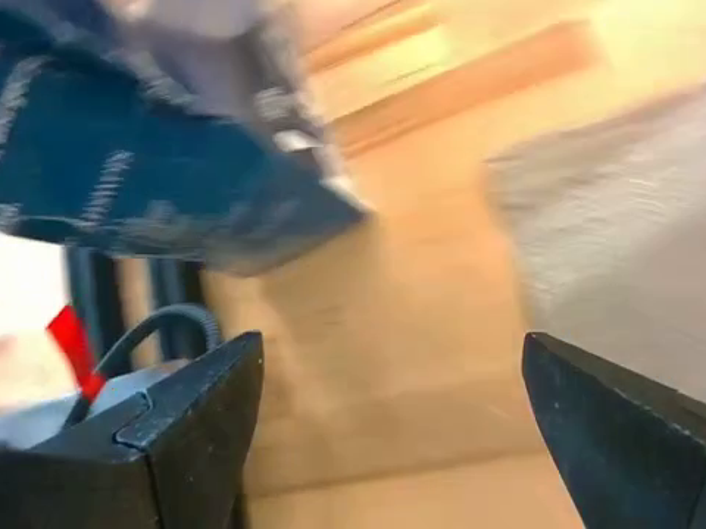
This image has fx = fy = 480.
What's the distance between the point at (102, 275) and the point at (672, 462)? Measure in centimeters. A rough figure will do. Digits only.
27
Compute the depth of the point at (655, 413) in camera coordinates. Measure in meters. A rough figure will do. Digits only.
0.07
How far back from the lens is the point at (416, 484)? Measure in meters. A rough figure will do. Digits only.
0.20
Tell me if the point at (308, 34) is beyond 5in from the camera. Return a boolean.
True
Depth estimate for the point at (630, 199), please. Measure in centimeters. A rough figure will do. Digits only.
18
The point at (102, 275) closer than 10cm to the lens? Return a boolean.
False
